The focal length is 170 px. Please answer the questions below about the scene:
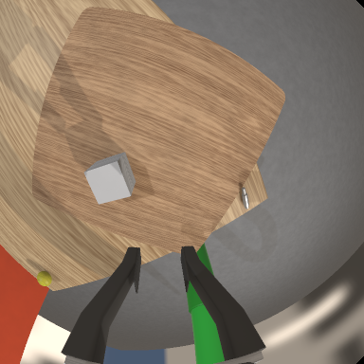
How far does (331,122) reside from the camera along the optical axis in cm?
88.5

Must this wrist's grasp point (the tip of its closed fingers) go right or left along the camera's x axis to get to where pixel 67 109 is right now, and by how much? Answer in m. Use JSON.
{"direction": "left", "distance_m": 0.118}

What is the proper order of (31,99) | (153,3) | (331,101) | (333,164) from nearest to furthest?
(153,3) → (31,99) → (331,101) → (333,164)

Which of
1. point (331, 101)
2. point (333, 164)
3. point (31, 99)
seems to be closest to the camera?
point (31, 99)

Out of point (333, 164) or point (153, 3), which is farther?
point (333, 164)

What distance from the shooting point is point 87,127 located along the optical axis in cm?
16.6

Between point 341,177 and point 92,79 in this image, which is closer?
point 92,79

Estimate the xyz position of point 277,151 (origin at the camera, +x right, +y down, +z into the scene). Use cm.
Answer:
(60.8, -18.5, 92.5)

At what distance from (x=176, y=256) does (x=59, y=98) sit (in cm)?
122.4

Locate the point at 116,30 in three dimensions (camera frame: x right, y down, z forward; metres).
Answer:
(-0.069, -0.177, 0.122)

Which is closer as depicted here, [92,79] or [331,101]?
[92,79]

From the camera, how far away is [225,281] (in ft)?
4.645

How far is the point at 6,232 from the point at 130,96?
15.92 inches

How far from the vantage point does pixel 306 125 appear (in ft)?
2.876

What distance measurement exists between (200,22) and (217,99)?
2.747 ft

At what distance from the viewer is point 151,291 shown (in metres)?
1.358

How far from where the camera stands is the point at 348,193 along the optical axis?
125.3cm

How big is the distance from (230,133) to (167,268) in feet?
4.228

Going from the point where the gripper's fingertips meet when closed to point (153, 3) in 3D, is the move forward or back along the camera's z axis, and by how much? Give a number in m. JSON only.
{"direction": "back", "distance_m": 0.020}

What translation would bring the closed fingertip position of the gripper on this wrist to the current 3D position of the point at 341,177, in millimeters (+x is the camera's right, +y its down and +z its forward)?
(1616, -103, 993)

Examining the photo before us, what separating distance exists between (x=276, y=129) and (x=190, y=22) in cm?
76.8

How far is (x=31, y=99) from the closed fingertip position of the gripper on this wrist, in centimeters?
24.9

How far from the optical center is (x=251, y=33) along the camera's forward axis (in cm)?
61.8

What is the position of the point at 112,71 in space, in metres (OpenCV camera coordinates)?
(-0.074, -0.125, 0.145)

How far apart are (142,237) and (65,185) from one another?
138 mm

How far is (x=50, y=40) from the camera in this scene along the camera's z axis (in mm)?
106

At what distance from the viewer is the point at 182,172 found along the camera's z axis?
0.672 feet
